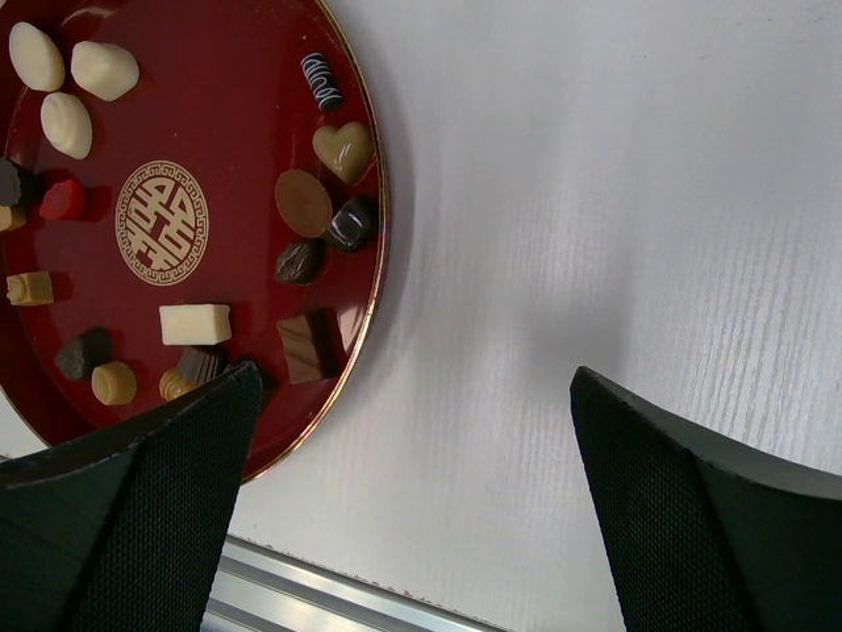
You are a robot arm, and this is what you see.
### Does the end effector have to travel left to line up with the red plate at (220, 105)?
yep

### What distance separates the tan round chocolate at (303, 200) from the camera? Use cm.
23.8

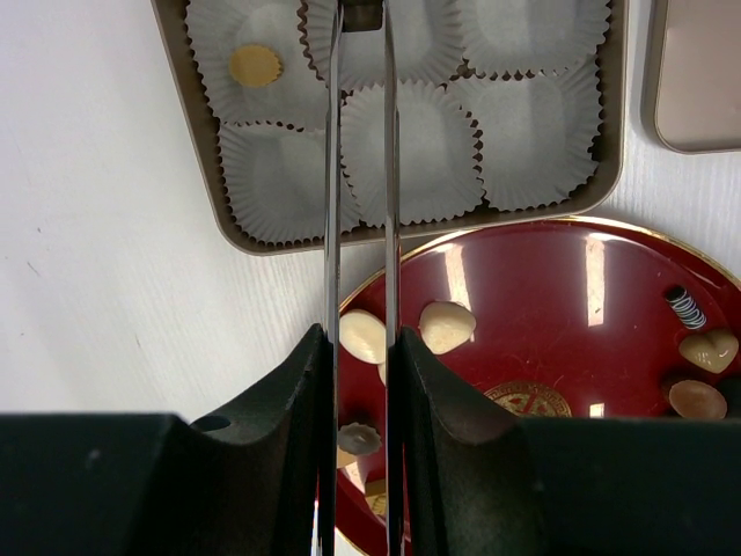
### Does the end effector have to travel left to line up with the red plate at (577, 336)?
nope

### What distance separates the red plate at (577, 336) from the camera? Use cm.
28.0

